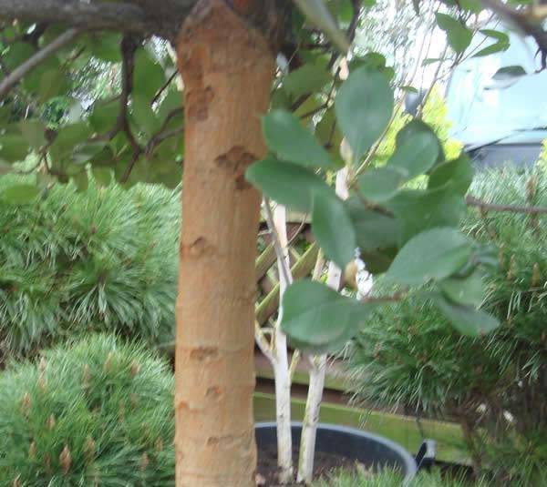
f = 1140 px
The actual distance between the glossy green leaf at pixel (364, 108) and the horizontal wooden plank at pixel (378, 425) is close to 151.1cm.
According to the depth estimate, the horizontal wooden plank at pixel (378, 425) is 216.3cm from the camera.
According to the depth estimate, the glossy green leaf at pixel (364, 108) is 72.1cm from the camera.
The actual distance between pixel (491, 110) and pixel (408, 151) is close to 204.5cm.
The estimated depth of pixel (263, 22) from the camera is 83.6cm.
